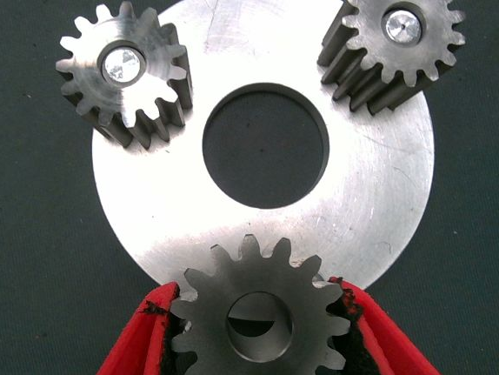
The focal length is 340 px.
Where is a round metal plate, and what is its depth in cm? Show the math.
Location: (167, 210)
Opposite edges: (93, 143), (432, 143)
Span in the image = 432 - 93 = 339 px
True span ≈ 13.3 cm
Distance = focal length · true span / span in the image = 340 · 13.3 / 339 = 13.3 cm
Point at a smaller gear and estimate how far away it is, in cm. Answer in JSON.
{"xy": [388, 48], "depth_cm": 10.6}
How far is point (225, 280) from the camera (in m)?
0.078
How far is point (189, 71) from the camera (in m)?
0.118
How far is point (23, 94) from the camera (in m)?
0.136
